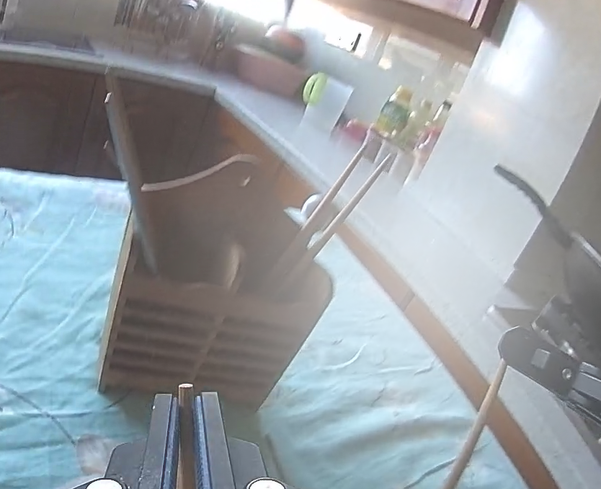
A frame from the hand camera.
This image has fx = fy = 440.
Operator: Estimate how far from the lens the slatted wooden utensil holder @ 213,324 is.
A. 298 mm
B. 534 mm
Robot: A
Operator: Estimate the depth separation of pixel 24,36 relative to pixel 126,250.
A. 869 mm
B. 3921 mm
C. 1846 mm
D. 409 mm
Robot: A
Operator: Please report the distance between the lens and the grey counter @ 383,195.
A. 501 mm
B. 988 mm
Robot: B
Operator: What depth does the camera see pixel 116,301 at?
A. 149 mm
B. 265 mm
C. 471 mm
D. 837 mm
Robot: B
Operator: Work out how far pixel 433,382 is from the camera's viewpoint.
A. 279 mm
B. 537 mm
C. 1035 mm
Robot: B
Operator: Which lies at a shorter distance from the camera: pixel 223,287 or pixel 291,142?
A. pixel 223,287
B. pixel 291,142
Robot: A
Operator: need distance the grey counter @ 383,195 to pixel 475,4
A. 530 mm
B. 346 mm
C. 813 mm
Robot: A
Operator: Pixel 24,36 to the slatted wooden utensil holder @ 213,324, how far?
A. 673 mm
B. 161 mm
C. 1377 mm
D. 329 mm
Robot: C
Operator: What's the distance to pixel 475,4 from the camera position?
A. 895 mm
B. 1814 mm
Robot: A
